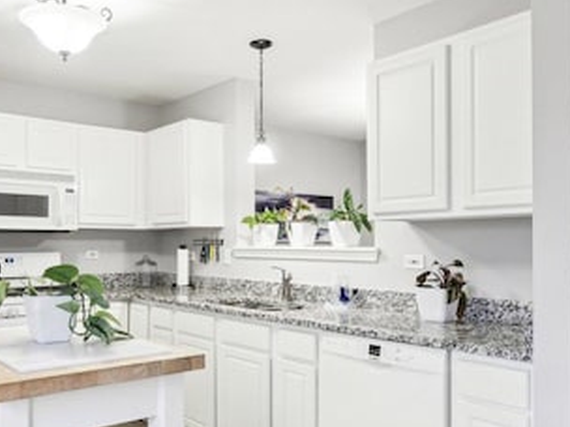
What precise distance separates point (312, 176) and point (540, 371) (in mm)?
4933

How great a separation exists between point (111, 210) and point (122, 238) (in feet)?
1.61

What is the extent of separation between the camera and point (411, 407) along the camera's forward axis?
2283 mm

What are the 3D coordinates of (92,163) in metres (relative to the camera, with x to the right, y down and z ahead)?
(-1.43, -0.37, 4.26)

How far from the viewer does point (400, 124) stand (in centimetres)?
277

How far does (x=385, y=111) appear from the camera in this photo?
2.83m

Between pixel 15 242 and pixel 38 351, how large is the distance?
2.81 metres

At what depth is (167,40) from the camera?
3.49m

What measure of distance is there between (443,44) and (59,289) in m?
1.85

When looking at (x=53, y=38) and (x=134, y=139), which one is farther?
(x=134, y=139)

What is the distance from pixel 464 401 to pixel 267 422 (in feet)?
3.72

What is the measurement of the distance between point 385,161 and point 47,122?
248cm

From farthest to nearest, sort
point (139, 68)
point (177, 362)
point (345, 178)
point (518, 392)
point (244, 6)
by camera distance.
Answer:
point (345, 178) → point (139, 68) → point (244, 6) → point (518, 392) → point (177, 362)

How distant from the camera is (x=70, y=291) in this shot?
5.82 ft

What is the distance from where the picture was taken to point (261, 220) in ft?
13.0

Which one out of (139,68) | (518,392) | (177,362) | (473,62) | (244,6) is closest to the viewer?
(177,362)

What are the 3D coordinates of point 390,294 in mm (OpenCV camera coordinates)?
(542, 435, 3152)

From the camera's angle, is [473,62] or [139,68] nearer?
[473,62]

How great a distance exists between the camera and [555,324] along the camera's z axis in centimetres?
189

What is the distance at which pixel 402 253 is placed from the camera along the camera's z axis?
312cm

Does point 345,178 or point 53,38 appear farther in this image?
point 345,178

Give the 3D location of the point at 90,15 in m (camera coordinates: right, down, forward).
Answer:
(-0.85, -0.86, 2.54)

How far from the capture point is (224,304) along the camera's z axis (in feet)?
11.3
